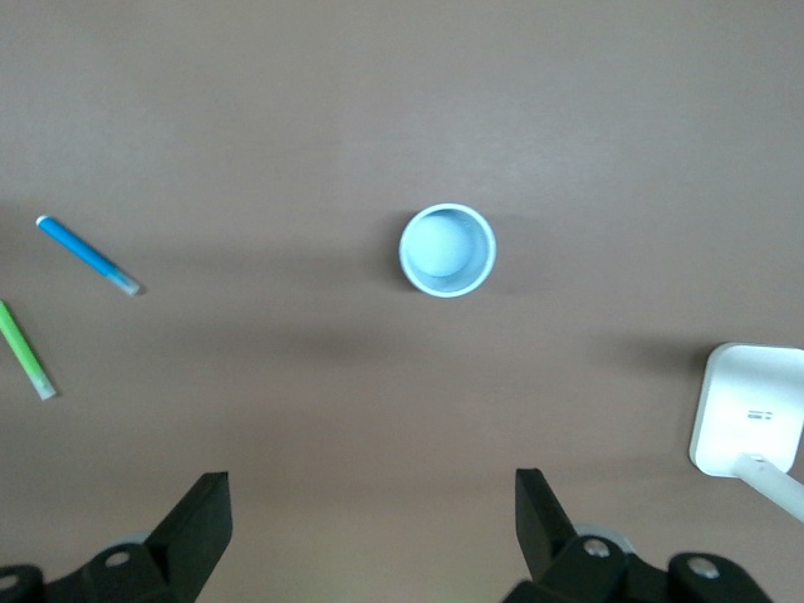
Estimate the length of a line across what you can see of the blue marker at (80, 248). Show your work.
Physical size ≈ 13.3 cm
Endpoints: (39, 217), (137, 291)
Size in pixels = √((137 − 39)² + (291 − 217)²) = 123 px
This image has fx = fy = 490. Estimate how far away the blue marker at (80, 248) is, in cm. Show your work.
Distance = focal length × physical size / size in pixels = 490 × 13.3 / 123 = 53.0 cm
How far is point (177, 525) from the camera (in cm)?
11.7
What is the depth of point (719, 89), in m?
0.52
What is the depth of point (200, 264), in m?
0.57
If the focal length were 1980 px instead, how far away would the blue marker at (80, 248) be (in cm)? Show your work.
Distance = focal length × physical size / size in pixels = 1980 × 13.3 / 123 = 214.1 cm
